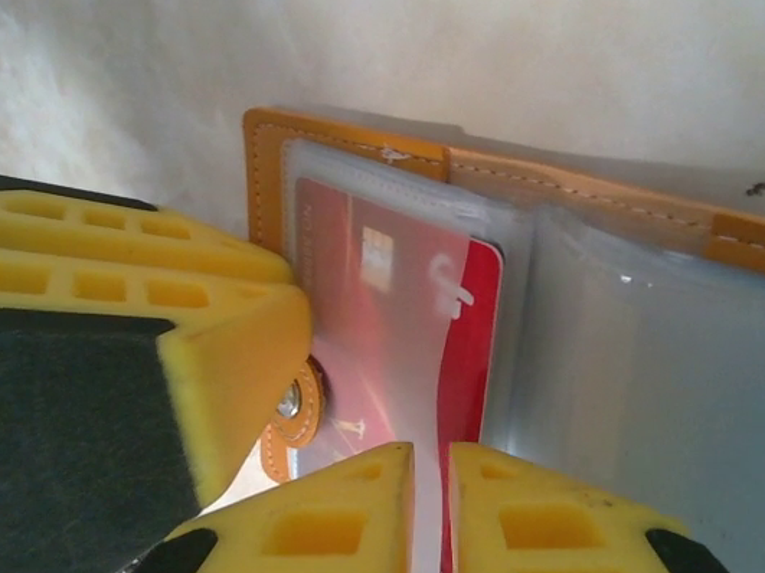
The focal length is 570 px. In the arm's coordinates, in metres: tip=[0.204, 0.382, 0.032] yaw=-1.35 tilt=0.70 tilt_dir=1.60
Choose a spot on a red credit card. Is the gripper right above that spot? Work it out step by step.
Red credit card: pixel (405, 320)
Spot straight below the gripper: (468, 440)
Error right in the picture ≈ -0.015 m
Error up in the picture ≈ 0.019 m
Picture right, in the arm's axes = (cos(yaw), sin(yaw)) = (cos(-1.35), sin(-1.35)) = (0.219, -0.976)
Picture up, in the arm's axes = (-sin(yaw), cos(yaw)) = (0.976, 0.219)
Move = error right · picture right + error up · picture up = -0.015 · (0.219, -0.976) + 0.019 · (0.976, 0.219) = (0.015, 0.019) m
Goal = tip + move = (0.204, 0.382) + (0.015, 0.019) = (0.219, 0.401) m
Distance to move = √(0.015² + 0.019²) = 0.024 m
Lined up (within 0.02 m)? 0.024 ≥ 0.02, so no
